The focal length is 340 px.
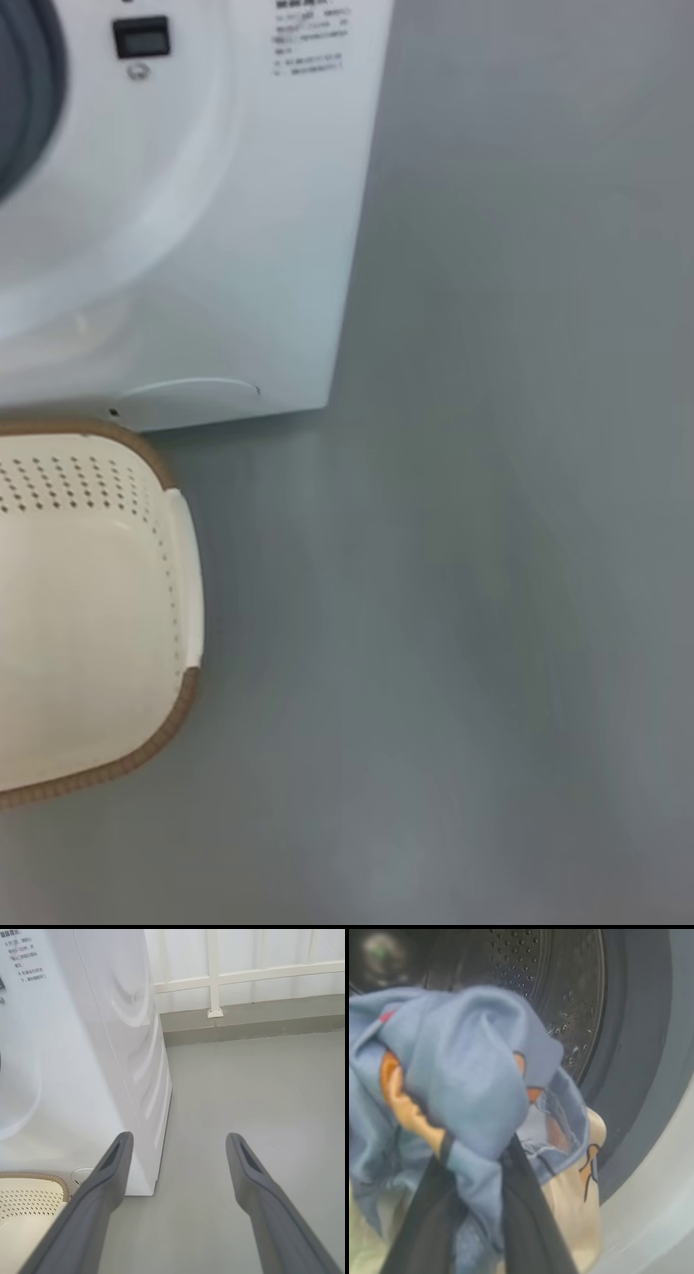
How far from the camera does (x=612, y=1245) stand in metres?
0.270

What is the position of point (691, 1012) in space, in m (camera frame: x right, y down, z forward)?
(0.086, -0.045, 0.174)

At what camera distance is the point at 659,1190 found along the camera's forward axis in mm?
243

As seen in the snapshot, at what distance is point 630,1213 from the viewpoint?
0.821 ft

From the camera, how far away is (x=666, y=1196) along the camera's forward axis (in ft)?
0.810

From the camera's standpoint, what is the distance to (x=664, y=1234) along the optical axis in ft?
0.884

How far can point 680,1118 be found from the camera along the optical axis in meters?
0.210

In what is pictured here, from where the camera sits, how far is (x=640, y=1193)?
0.788ft

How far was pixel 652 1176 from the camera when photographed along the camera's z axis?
23.4 cm

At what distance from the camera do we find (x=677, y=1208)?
25.6 centimetres
